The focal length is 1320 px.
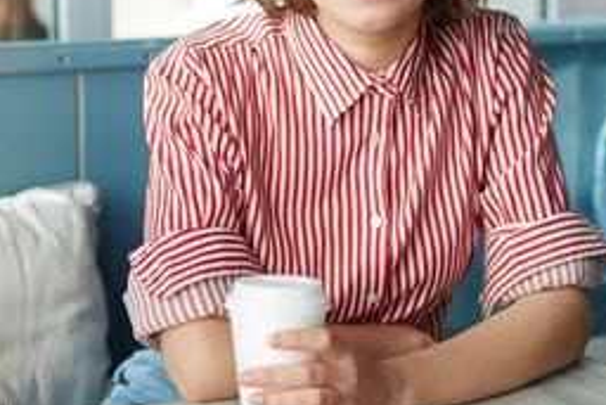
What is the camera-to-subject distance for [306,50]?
157 cm

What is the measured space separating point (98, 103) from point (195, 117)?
2.11 ft

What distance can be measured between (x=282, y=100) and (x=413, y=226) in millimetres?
211

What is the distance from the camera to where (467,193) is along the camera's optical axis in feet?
5.24

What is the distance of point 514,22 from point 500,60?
8 cm

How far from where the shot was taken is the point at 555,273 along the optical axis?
149 cm

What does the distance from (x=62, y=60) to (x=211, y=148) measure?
0.66 meters

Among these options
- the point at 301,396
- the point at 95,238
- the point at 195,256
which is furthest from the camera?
the point at 95,238

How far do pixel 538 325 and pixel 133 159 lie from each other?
918mm

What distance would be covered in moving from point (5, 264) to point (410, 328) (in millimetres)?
667

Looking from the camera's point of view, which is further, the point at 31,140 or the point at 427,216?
the point at 31,140

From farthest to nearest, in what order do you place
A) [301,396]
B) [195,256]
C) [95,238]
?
[95,238] > [195,256] > [301,396]

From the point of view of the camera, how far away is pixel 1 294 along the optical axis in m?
1.84

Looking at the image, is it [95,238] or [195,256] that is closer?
[195,256]

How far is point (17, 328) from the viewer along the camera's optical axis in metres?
1.85

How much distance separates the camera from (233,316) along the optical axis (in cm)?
117

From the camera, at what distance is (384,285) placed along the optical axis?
1557 millimetres

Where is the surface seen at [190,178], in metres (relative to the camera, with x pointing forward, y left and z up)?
(1.46, 0.12, 0.03)

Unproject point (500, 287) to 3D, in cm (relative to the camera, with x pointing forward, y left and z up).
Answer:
(151, -22, -9)

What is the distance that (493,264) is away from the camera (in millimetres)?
1553

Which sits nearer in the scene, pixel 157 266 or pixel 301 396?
pixel 301 396

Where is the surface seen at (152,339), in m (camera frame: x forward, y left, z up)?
(1.52, 0.17, -0.16)

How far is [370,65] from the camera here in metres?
1.59
